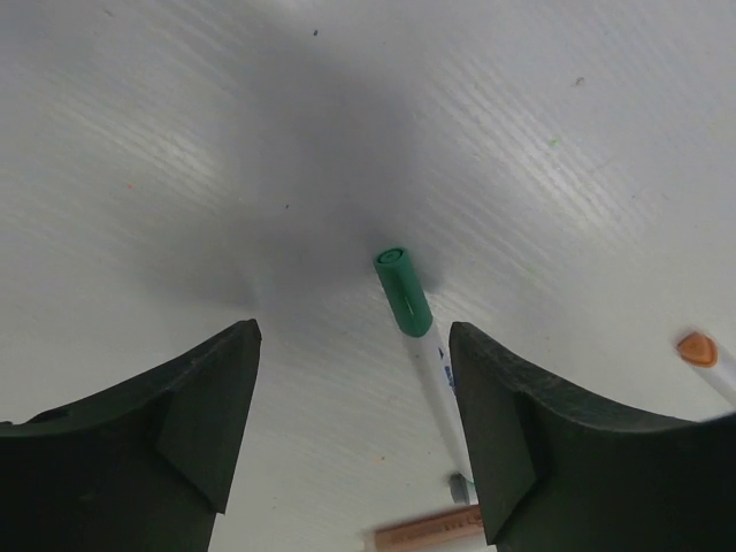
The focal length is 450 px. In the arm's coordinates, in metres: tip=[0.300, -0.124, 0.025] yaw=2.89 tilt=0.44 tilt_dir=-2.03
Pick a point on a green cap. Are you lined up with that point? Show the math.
Green cap: at (395, 269)
Spot straight below the gripper: (351, 310)
Offset right in the image ~ 0.015 m
Offset up in the image ~ 0.019 m
Image right, in the arm's axes = (cos(yaw), sin(yaw)) = (cos(2.89), sin(2.89)) = (-0.969, 0.249)
Image up, in the arm's axes = (-sin(yaw), cos(yaw)) = (-0.249, -0.969)
Move = offset right * image right + offset up * image up = 0.015 * (-0.969, 0.249) + 0.019 * (-0.249, -0.969) = (-0.019, -0.015) m
Target = tip + move = (0.300, -0.124) + (-0.019, -0.015) = (0.281, -0.139) m
Distance to move = sqrt((-0.019)**2 + (-0.015)**2) = 0.024 m
Lined up (within 0.02 m)? 0.024 >= 0.02, so no
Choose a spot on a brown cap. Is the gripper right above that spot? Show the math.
Brown cap: at (696, 350)
Spot straight below the gripper: (351, 310)
Offset right in the image ~ 0.136 m
Offset up in the image ~ -0.022 m
Image right, in the arm's axes = (cos(yaw), sin(yaw)) = (cos(2.89), sin(2.89)) = (-0.969, 0.249)
Image up, in the arm's axes = (-sin(yaw), cos(yaw)) = (-0.249, -0.969)
Move = offset right * image right + offset up * image up = 0.136 * (-0.969, 0.249) + (-0.022) * (-0.249, -0.969) = (-0.126, 0.055) m
Target = tip + move = (0.300, -0.124) + (-0.126, 0.055) = (0.174, -0.069) m
Distance to move = sqrt((-0.126)**2 + 0.055**2) = 0.137 m
Lined up (within 0.02 m)? 0.137 >= 0.02, so no
